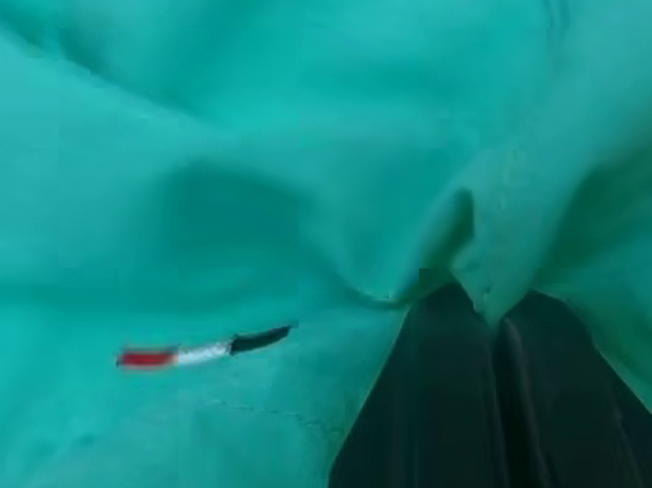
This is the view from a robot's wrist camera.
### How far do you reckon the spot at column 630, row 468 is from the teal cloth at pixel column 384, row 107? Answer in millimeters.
Somewhere around 60 millimeters.

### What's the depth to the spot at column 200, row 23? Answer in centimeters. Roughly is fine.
Approximately 11 centimeters.

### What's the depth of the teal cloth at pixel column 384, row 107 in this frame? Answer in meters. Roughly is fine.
0.10 meters, roughly.

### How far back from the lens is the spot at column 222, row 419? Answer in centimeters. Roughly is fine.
9 centimeters.

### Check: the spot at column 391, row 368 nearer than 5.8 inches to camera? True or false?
True

